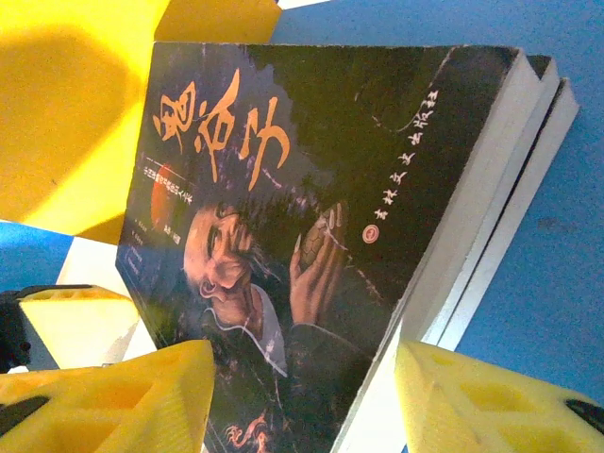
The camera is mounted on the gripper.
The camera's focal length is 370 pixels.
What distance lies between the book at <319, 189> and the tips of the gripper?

46 millimetres

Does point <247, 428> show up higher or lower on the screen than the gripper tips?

lower

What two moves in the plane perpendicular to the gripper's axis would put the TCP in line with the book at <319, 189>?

4 millimetres to the right, 34 millimetres up

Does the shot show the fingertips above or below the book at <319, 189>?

below

